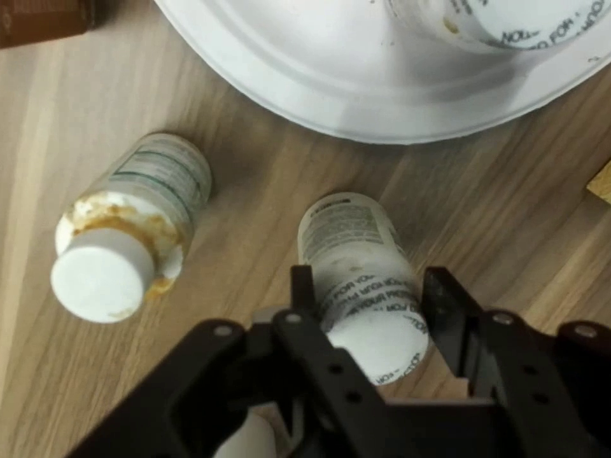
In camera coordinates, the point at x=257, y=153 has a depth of 0.214 m.
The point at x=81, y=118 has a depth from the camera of 0.204 m.
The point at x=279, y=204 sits 0.226 m from the camera.
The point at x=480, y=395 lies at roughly 0.115 m from the camera.
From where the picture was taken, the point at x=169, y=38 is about 0.191 m away.
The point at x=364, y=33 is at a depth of 0.189 m.
